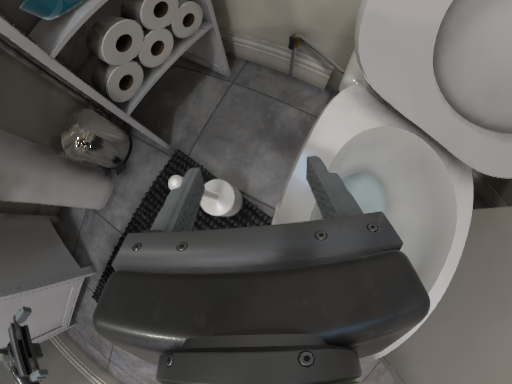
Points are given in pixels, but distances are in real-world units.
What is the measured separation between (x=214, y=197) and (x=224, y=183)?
0.197ft

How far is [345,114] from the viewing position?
273 mm

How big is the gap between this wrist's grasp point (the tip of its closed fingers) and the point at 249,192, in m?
0.51

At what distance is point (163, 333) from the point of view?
4.4 centimetres

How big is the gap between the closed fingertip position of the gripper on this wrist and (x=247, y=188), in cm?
50.9

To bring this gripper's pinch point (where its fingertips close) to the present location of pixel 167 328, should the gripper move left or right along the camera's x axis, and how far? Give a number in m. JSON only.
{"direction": "left", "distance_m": 0.022}

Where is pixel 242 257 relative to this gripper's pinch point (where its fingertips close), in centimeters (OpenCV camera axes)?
(-0.3, 3.6, -9.7)

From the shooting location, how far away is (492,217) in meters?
0.34

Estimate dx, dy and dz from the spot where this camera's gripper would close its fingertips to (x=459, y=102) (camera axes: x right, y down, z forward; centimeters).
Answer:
(27.5, -10.5, 0.6)

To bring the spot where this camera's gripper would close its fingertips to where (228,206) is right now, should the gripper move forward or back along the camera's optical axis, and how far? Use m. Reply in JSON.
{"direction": "forward", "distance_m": 0.353}

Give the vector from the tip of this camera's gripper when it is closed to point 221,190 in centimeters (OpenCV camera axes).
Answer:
(-8.4, 1.1, 35.4)

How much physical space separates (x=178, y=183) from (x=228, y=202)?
249 millimetres

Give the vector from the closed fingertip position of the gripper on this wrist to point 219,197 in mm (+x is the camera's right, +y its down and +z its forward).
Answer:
(-89, 29, 351)

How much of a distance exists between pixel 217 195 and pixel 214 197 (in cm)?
2.7

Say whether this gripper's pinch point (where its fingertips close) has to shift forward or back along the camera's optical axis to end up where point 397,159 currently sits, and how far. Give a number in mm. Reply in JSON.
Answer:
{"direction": "forward", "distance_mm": 185}

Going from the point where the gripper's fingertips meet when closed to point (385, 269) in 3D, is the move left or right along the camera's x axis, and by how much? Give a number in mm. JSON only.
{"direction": "right", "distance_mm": 41}

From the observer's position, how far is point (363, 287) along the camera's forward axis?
1.97 inches

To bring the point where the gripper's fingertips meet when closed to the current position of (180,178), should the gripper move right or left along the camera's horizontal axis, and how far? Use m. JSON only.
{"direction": "left", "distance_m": 0.102}

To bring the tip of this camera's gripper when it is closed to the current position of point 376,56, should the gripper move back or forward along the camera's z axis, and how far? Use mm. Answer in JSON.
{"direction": "forward", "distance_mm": 23}

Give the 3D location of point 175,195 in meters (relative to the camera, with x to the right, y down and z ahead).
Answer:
(-0.051, 0.002, 0.126)
